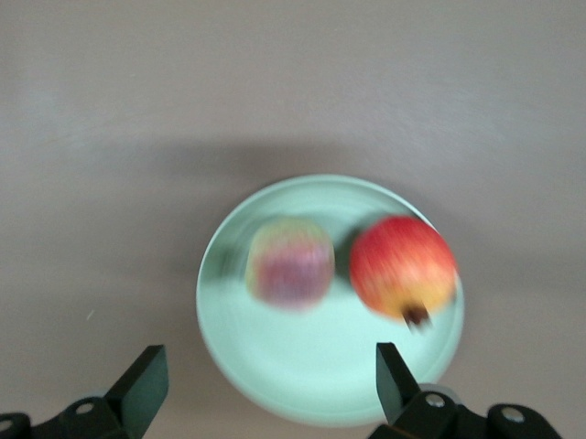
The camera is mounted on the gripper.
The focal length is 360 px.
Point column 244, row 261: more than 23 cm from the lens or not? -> Yes.
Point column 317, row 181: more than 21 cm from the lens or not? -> Yes.
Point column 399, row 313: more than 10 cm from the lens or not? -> Yes.
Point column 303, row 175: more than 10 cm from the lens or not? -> Yes.
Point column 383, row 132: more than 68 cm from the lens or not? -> No.
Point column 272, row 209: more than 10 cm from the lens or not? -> Yes.
